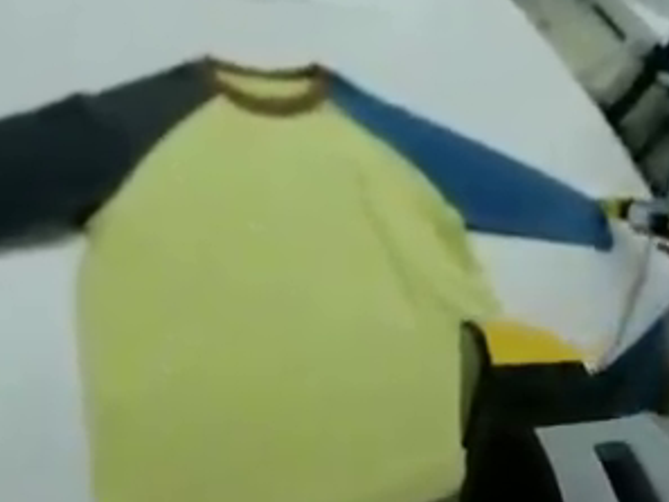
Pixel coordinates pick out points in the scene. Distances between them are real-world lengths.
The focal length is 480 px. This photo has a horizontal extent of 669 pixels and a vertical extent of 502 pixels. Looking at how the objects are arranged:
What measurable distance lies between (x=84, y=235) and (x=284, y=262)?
0.152 m

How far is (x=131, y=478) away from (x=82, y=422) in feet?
0.155

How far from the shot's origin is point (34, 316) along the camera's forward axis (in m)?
0.269

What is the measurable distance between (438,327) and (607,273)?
0.306m

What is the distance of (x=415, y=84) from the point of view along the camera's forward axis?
22.46 inches

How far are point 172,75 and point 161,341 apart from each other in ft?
0.835

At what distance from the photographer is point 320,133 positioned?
1.481ft

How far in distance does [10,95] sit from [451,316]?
1.422ft

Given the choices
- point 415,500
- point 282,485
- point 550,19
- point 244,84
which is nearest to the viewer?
point 282,485

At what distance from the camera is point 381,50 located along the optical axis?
57.9 cm

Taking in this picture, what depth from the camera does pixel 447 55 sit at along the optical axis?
0.644m

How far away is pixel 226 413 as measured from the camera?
11.85 inches

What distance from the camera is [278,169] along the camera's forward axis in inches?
16.11

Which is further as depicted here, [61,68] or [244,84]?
[244,84]

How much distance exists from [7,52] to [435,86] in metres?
0.505

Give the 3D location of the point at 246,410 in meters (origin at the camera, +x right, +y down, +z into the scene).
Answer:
(-0.053, 0.110, 0.307)

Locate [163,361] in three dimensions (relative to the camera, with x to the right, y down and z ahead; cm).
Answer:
(-10.7, 7.7, 29.7)

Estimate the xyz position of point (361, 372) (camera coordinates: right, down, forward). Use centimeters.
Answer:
(2.3, 9.3, 35.7)

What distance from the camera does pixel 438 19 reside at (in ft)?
2.296

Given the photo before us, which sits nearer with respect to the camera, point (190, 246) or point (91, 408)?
point (91, 408)

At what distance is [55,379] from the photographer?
260 millimetres

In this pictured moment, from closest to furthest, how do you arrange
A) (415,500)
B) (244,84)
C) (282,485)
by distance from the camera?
(282,485)
(415,500)
(244,84)
